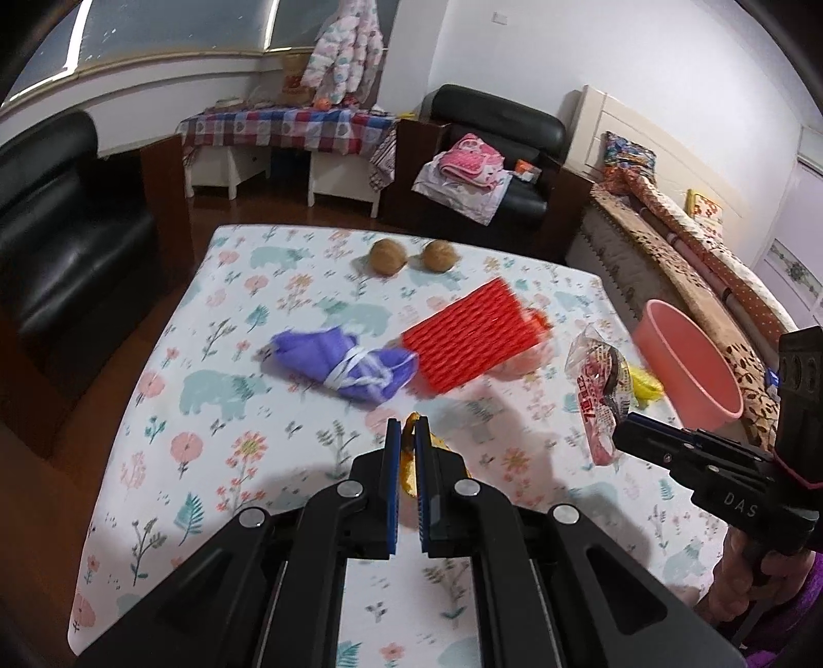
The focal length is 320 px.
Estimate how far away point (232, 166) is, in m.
1.359
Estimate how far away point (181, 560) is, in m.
0.107
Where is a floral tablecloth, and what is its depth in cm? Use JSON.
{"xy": [206, 411], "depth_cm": 17.5}
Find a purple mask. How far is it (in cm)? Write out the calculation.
Position in the image: (350, 368)
Opposite edges: (331, 391), (351, 333)
Size in pixels = sqrt((351 - 331)^2 + (391 - 333)^2) = 61 px
True size ≈ 4.0 cm
Distance = focal length * true size / size in pixels = 320 * 4.0 / 61 = 21.0 cm
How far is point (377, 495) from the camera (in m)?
0.080
